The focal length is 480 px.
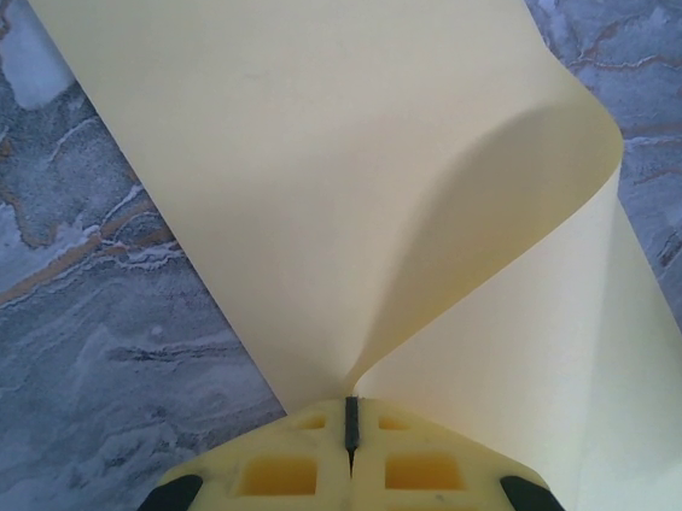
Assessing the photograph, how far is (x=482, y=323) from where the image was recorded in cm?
10.6

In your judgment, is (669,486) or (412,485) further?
(669,486)

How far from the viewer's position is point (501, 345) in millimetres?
107

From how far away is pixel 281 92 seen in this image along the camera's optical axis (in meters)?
0.09

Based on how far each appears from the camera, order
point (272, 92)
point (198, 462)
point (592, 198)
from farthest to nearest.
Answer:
1. point (592, 198)
2. point (272, 92)
3. point (198, 462)

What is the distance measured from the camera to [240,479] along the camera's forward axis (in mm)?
64

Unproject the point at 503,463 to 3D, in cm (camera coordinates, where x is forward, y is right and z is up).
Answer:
(6.5, 2.3, -2.9)

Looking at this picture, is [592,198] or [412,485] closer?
[412,485]

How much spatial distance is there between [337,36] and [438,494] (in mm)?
84

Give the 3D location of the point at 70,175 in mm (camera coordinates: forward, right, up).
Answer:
(82, -47, 14)

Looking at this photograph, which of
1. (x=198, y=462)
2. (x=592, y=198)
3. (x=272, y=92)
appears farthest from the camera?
(x=592, y=198)

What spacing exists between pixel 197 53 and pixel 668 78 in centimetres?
11.9

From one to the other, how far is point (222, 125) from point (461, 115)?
0.170 feet

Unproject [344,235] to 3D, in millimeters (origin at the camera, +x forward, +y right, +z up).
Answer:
(96, 1, 4)

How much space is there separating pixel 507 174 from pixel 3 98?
99 mm

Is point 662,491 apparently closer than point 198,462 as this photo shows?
No

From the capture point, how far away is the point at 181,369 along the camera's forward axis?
0.09 metres

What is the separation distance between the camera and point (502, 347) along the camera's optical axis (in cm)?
10.7

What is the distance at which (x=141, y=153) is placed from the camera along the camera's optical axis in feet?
0.28

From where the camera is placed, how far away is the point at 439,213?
102 millimetres

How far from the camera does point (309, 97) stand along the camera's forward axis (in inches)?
3.70

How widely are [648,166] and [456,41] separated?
0.202 feet

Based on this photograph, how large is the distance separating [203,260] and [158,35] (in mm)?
42
